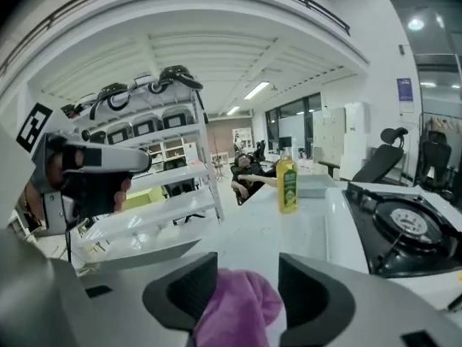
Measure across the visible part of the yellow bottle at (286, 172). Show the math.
True span: about 16.9 cm
Opposite edges: (286, 149), (286, 213)
Span in the image = 213 - 149 = 64 px
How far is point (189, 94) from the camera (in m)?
1.188
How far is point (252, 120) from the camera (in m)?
5.343
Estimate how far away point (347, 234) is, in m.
0.144
